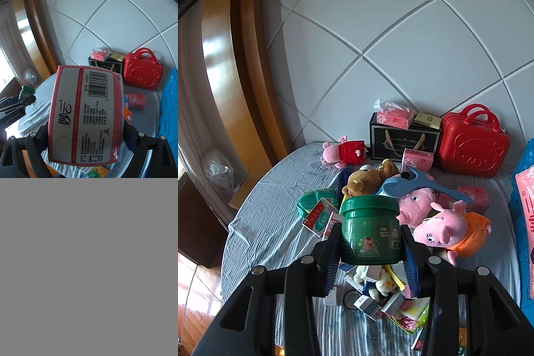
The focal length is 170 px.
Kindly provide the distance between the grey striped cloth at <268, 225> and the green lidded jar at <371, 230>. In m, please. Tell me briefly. roughly 0.564 m
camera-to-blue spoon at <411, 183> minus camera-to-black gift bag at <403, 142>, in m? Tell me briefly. Just about -0.215 m.
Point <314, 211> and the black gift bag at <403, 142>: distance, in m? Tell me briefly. It's about 0.412 m.
